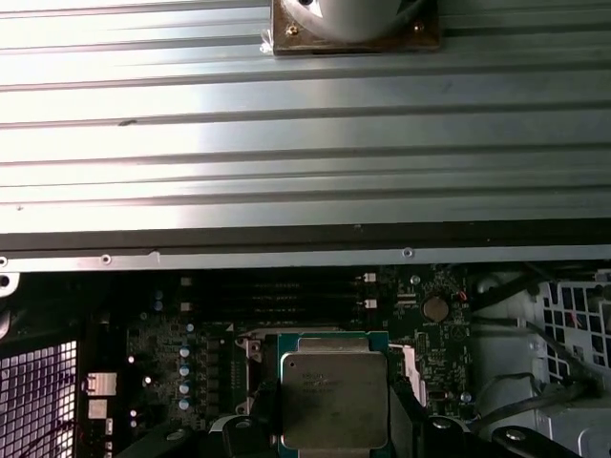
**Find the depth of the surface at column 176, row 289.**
32.0 cm.

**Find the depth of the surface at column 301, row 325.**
31.1 cm.

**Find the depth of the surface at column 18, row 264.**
17.4 cm.

